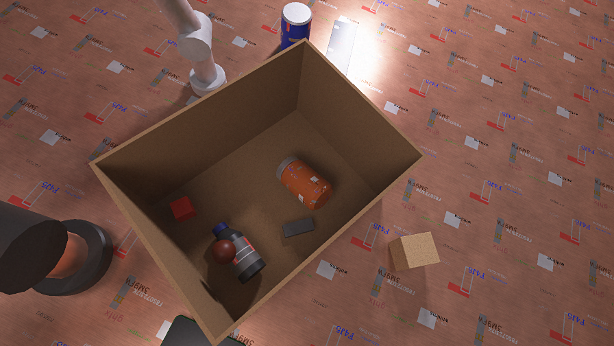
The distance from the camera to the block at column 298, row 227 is 62 centimeters.
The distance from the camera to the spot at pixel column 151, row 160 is 50 centimeters.
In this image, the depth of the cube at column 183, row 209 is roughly 59 centimeters.
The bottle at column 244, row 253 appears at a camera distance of 55 centimeters.
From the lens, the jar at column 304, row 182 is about 59 centimeters away.
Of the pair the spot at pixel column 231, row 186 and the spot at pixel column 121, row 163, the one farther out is the spot at pixel column 231, row 186.
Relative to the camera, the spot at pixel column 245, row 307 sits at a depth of 57 centimeters.
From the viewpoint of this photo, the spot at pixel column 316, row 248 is 62 centimeters away.
